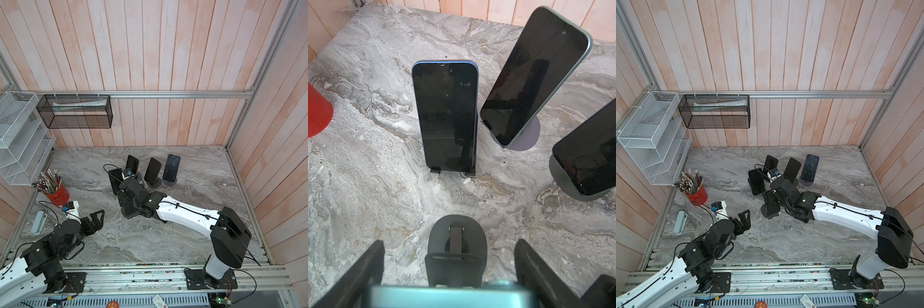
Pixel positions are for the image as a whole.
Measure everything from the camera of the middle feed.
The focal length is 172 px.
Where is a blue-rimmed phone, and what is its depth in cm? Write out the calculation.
Location: (444, 117)
Opposite edges: (443, 170), (445, 60)
Span in pixels = sqrt((445 - 443)^2 + (170 - 60)^2) = 110 px
True span ≈ 14.4 cm
Distance from the camera = focal length * true span / span in pixels = 172 * 14.4 / 110 = 22.5 cm
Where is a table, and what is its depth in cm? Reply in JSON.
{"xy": [348, 213], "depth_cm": 27.8}
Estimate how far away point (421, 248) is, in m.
0.25
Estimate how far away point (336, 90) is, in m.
0.39
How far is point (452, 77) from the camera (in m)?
0.18
